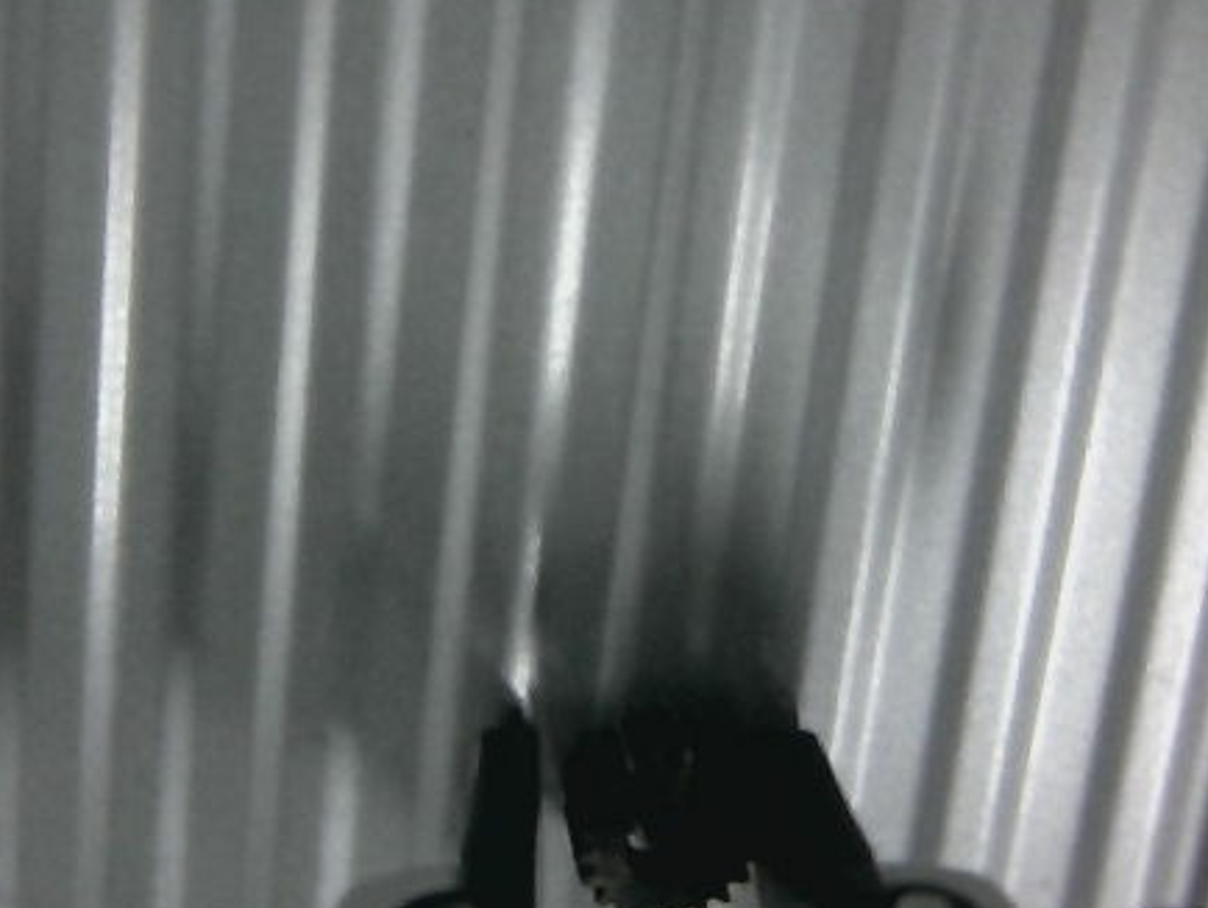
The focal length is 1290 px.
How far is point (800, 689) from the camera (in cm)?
15.4
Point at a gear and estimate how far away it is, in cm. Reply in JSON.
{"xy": [647, 806], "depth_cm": 14.3}
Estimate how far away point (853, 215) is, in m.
0.144
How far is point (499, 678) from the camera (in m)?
0.153
